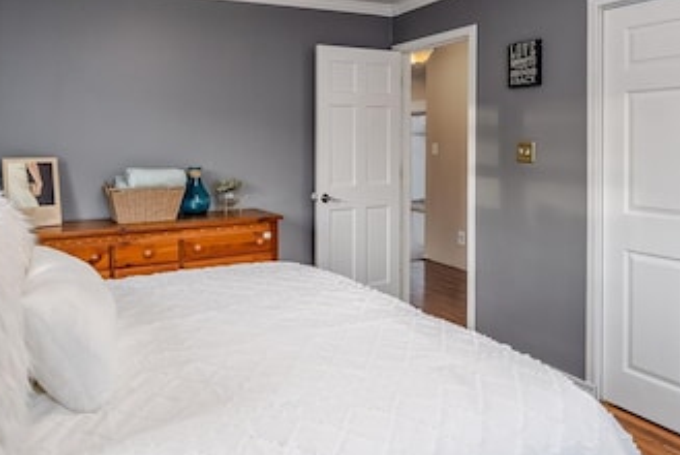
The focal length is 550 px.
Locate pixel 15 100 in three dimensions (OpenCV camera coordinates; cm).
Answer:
(-198, -77, 305)

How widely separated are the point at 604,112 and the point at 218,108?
2317 mm

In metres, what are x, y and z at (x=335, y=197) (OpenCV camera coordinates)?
(-0.05, -0.24, 4.06)

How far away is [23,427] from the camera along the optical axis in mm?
1045

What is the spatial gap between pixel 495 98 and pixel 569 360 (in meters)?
1.55

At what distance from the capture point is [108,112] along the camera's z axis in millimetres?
3327

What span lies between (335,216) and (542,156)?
4.81 ft

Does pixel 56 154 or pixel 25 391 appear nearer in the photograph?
pixel 25 391

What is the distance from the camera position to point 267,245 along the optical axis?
3555 millimetres

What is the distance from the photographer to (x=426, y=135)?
6424mm

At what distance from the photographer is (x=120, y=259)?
120 inches

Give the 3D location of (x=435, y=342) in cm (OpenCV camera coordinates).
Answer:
(26, 32, 171)

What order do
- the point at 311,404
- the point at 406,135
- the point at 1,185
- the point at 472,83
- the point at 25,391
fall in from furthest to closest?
the point at 406,135 > the point at 472,83 > the point at 1,185 > the point at 311,404 > the point at 25,391

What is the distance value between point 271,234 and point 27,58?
73.6 inches

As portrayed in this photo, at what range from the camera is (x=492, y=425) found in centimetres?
132

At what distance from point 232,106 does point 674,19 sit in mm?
2536

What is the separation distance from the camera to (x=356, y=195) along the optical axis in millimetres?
4158

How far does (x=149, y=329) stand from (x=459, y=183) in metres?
4.73

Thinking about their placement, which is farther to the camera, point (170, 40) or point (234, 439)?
point (170, 40)

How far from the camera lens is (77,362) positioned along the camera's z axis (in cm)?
121

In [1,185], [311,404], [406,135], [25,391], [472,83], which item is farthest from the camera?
[406,135]

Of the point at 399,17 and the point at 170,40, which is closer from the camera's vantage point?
the point at 170,40

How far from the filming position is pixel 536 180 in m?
3.33
